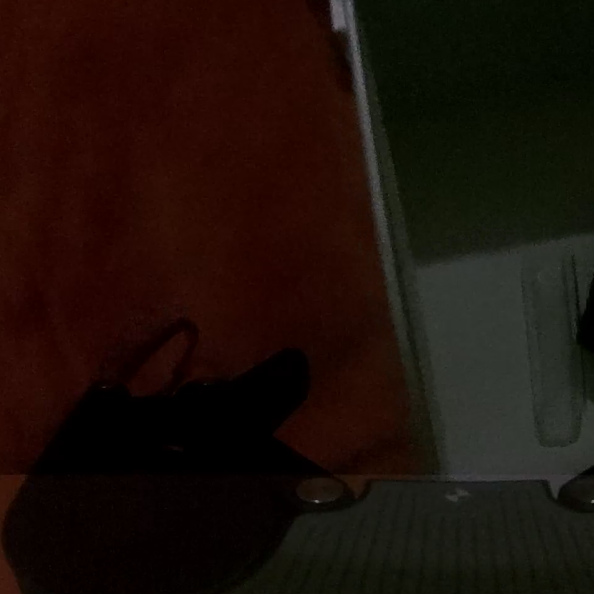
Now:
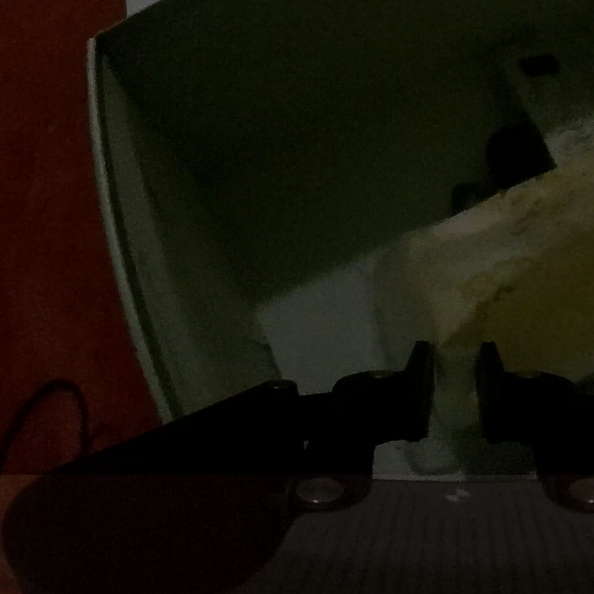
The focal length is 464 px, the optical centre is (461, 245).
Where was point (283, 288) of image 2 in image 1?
[447, 221]
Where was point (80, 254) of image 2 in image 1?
[248, 146]
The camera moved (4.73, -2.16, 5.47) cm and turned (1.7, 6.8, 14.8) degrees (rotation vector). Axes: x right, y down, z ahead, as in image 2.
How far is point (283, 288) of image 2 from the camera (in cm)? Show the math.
Same point in image 1: (447, 221)
Lens distortion: too large to triangulate
Estimated depth ~ 22.5 cm
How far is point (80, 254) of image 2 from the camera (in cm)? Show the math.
Same point in image 1: (248, 146)
Lens distortion: too large to triangulate
Estimated depth ~ 21.7 cm
